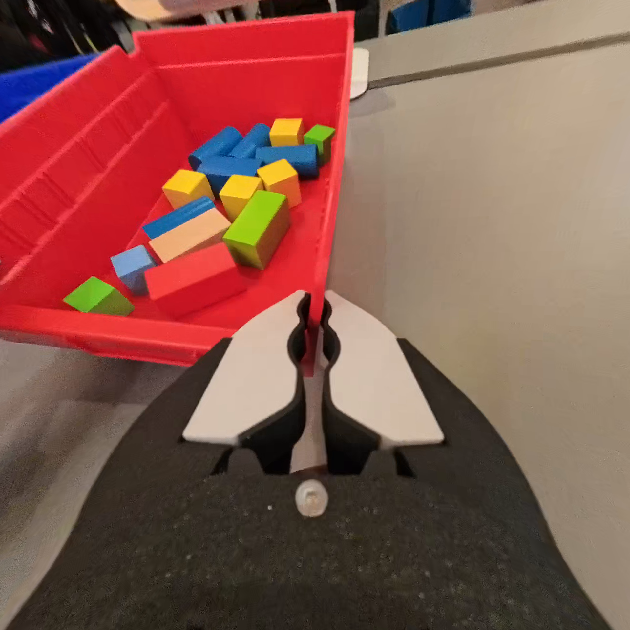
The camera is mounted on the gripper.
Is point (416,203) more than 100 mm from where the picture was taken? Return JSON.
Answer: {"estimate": true}
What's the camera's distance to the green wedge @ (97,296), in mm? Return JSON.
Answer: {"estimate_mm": 188}
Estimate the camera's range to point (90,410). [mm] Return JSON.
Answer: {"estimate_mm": 194}
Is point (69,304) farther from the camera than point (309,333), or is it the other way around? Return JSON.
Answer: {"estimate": "point (69,304)"}
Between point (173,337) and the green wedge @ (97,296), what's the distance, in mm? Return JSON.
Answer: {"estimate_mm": 101}
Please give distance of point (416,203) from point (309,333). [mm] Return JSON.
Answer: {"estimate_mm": 188}
